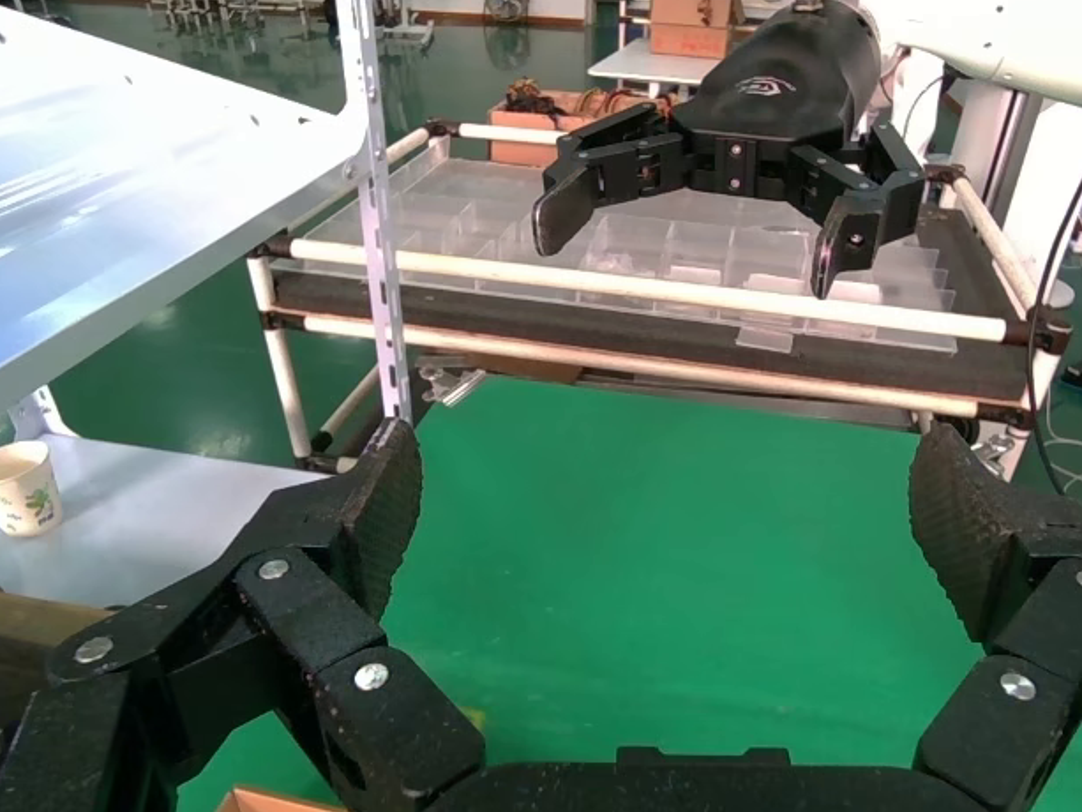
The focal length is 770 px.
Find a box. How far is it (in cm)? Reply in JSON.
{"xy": [696, 20], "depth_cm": 331.3}
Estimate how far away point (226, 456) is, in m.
1.864
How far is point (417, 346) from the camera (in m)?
1.075
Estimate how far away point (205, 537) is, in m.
0.782
